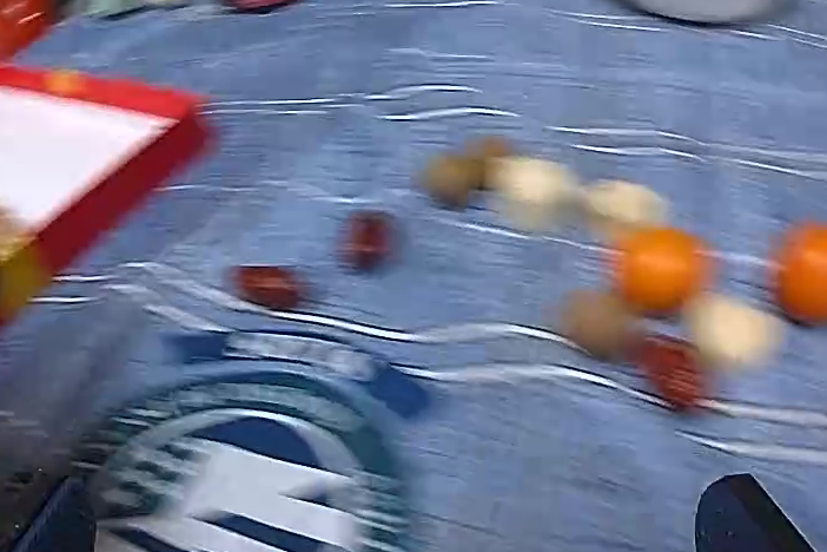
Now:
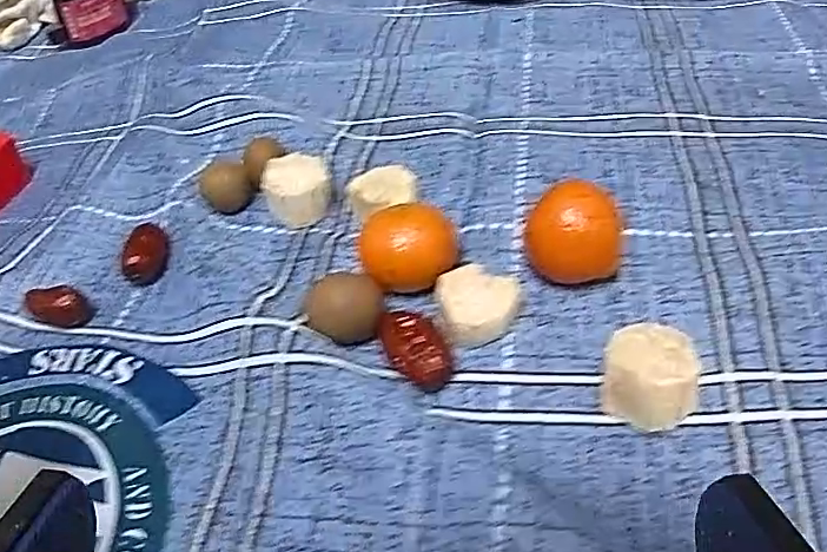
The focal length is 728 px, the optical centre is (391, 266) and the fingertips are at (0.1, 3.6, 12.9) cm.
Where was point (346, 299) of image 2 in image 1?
[599, 315]
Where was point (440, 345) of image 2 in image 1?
[694, 371]
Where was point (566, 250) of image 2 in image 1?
[811, 290]
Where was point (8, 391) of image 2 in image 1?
[216, 373]
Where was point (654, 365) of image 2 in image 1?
out of view
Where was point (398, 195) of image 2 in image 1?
[646, 214]
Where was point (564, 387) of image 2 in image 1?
[807, 426]
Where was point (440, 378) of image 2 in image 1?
[698, 405]
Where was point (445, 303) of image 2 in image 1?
[695, 330]
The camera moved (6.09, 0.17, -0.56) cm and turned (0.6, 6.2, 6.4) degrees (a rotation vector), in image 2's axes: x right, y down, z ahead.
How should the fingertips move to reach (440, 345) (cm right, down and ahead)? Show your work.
In image 1: (694, 371)
Lens distortion: too large to triangulate
Estimated depth ≈ 21.6 cm
Right of the camera = (x - centre x) · depth / focal length = (440 - 391) · 21.6 / 728 = 1.5 cm
Down from the camera = (y - centre y) · depth / focal length = (345 - 266) · 21.6 / 728 = 2.3 cm
From the fingertips = (right, down, depth) - fingertips = (1.5, 2.3, 21.6) - (0.1, 3.6, 12.9) = (1.4, -1.3, 8.7) cm
Would closing now pinch that exact spot? no
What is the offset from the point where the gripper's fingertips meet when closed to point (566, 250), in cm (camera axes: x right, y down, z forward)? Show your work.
In image 1: (811, 290)
Lens distortion: too large to triangulate
Estimated depth ≈ 22.8 cm
Right of the camera = (x - centre x) · depth / focal length = (566 - 391) · 22.8 / 728 = 5.5 cm
Down from the camera = (y - centre y) · depth / focal length = (250 - 266) · 22.8 / 728 = -0.5 cm
From the fingertips = (right, down, depth) - fingertips = (5.5, -0.5, 22.8) - (0.1, 3.6, 12.9) = (5.4, -4.1, 9.9) cm
Would closing now pinch that exact spot? no
